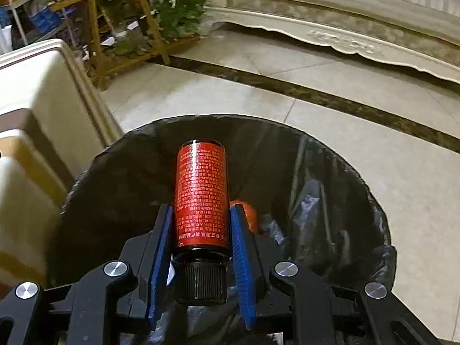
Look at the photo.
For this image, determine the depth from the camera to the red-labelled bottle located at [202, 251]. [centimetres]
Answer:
10.2
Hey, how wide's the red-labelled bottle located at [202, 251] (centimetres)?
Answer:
2.0
